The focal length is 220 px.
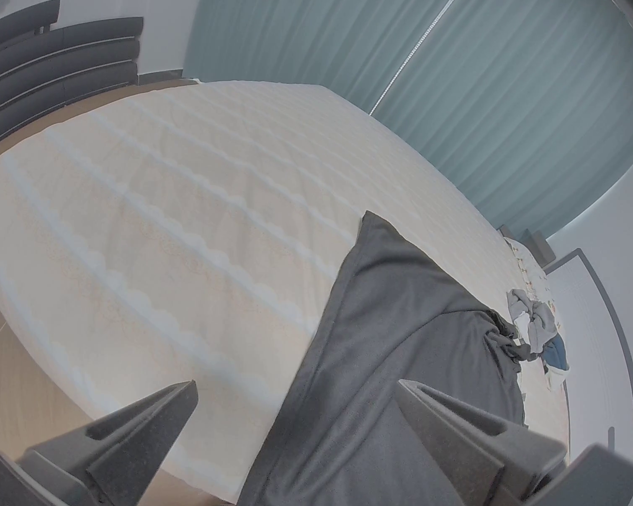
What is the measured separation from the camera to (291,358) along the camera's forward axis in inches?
6.73

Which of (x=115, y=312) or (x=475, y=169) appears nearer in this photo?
(x=115, y=312)

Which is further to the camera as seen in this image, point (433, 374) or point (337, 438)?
point (433, 374)

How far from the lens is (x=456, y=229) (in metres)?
0.624

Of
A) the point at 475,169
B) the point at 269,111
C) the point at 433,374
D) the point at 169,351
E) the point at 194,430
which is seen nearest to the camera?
the point at 194,430

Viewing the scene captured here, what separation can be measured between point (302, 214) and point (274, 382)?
208mm

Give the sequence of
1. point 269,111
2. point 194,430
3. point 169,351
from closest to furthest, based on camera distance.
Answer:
1. point 194,430
2. point 169,351
3. point 269,111

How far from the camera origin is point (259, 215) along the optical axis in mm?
249

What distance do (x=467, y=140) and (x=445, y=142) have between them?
149 millimetres

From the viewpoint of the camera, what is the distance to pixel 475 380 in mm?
271

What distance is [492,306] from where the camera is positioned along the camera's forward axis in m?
0.473

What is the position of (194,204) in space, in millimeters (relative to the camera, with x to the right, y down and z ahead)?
(-131, -56, 213)

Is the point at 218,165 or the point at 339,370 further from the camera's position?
the point at 218,165

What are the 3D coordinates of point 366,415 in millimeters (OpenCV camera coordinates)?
(51, 150, 168)

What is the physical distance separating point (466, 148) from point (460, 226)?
0.979m

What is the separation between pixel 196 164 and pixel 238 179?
5.9cm

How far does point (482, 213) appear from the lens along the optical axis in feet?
4.765

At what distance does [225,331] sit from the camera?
6.17 inches

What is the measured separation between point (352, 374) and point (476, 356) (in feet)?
0.916

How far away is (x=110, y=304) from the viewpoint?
4.70 inches

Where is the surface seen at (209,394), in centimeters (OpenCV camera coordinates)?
(-7.6, 10.0, 12.3)

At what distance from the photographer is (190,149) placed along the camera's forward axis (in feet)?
0.863

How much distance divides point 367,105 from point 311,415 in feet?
5.422
